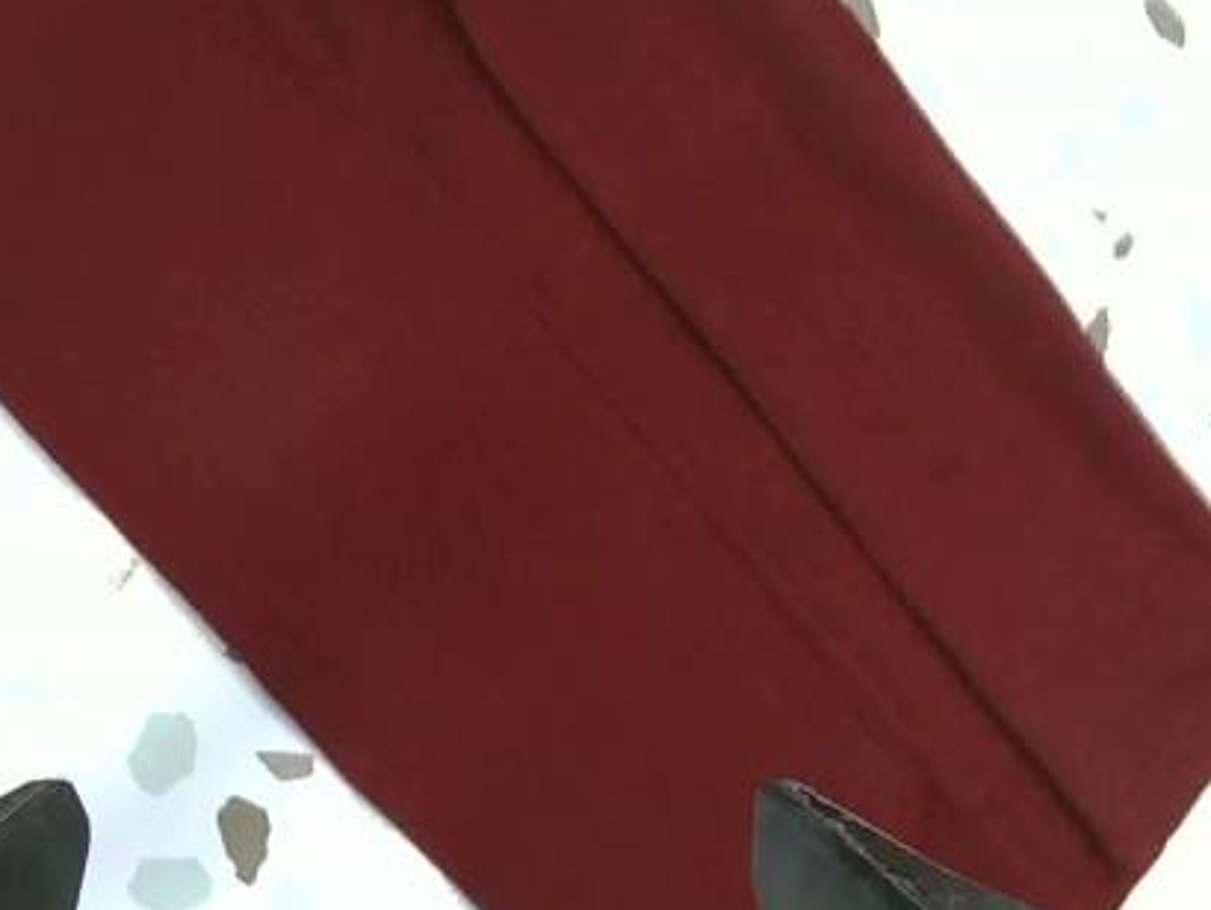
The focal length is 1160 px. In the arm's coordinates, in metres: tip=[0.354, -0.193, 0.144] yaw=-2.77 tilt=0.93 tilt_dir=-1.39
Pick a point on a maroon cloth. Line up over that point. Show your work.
Maroon cloth: at (488, 279)
Spot straight below the gripper: (296, 750)
Error right in the picture: about 0.045 m
Error up in the picture: about 0.119 m
Picture right, in the arm's axes = (cos(yaw), sin(yaw)) = (cos(-2.77), sin(-2.77)) = (-0.932, -0.363)
Picture up, in the arm's axes = (-sin(yaw), cos(yaw)) = (0.363, -0.932)
Move = error right * picture right + error up * picture up = 0.045 * (-0.932, -0.363) + 0.119 * (0.363, -0.932) = (0.001, -0.127) m
New position = tip + move = (0.354, -0.193) + (0.001, -0.127) = (0.355, -0.320) m
Distance to move = sqrt(0.001^2 + (-0.127)^2) = 0.127 m
Lined up before the move (within 0.02 m)? 0.127 >= 0.02, so no
